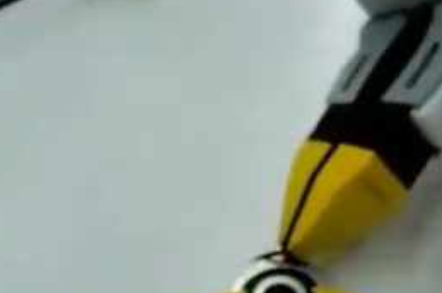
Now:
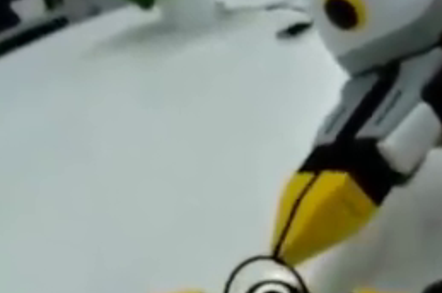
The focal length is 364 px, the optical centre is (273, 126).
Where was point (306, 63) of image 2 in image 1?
[311, 7]
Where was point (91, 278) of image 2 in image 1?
[51, 263]
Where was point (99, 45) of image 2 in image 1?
out of view
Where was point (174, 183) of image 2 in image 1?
[157, 138]
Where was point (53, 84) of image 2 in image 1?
[33, 38]
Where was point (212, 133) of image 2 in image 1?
[204, 79]
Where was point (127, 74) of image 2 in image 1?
[112, 22]
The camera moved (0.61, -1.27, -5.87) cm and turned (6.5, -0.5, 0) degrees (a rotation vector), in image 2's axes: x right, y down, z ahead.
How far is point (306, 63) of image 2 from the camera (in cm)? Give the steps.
Same point in image 1: (311, 7)
Lens distortion: too large to triangulate
Depth: about 54.4 cm
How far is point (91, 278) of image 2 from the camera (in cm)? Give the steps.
Same point in image 1: (51, 263)
Lens distortion: too large to triangulate
Depth: about 20.7 cm
